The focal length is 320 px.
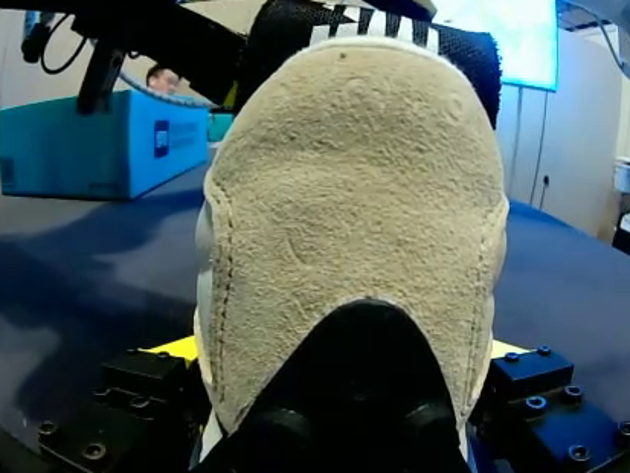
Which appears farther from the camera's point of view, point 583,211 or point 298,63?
point 583,211

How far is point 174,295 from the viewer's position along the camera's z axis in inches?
7.42

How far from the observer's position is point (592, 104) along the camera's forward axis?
1715 mm

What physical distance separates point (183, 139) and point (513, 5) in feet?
5.637

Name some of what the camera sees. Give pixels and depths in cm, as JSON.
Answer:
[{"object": "sneaker", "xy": [353, 234], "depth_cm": 6.4}, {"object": "insole", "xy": [359, 173], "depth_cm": 6.4}]

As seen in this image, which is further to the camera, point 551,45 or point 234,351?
point 551,45

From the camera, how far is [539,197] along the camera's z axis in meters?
2.049

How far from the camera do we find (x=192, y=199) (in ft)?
1.305

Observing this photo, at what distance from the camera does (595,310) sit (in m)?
0.175

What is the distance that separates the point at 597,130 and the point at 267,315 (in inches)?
117.68

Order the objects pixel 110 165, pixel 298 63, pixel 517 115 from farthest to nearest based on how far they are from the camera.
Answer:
pixel 517 115 → pixel 110 165 → pixel 298 63

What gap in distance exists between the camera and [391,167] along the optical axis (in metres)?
0.063

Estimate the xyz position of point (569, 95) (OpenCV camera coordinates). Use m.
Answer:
(1.976, -1.068, 1.749)

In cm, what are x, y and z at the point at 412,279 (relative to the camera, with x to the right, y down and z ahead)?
(2.0, 0.9, 6.4)

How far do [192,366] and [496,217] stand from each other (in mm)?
89

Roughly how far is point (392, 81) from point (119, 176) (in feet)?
1.301

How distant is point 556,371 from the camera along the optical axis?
65 millimetres

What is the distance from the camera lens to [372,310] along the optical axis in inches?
2.42
